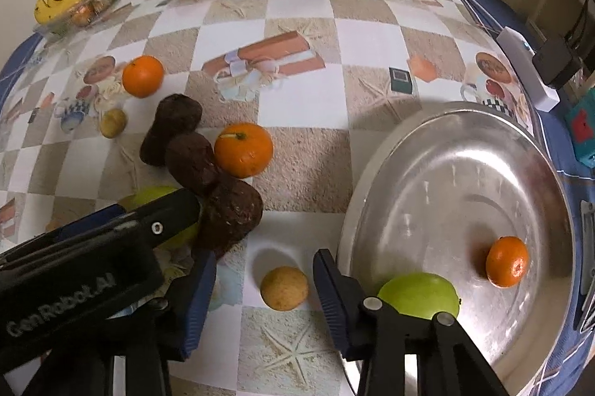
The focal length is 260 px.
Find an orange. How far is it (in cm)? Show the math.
Position in the image: (243, 149)
Edge pixels: (215, 155), (272, 144)
Apparent size = √((272 - 215)² + (155 - 144)²) = 58 px
Actual size ≈ 3.5 cm
Distance = focal length · actual size / apparent size = 260 · 3.5 / 58 = 15.7 cm
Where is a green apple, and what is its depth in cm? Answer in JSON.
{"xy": [417, 294], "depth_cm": 10.6}
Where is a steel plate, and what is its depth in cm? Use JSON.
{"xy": [456, 179], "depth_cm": 14.9}
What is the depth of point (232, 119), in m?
0.188
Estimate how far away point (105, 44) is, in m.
0.249
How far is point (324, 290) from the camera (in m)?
0.102
